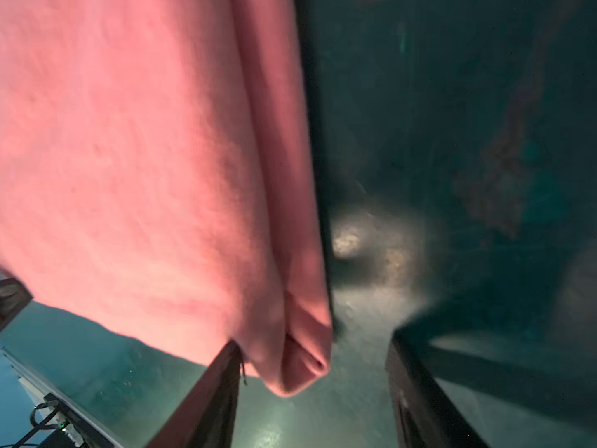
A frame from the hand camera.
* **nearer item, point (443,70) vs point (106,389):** point (443,70)
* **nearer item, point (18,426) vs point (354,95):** point (354,95)
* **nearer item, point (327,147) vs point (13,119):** point (327,147)
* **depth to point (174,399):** 212 mm
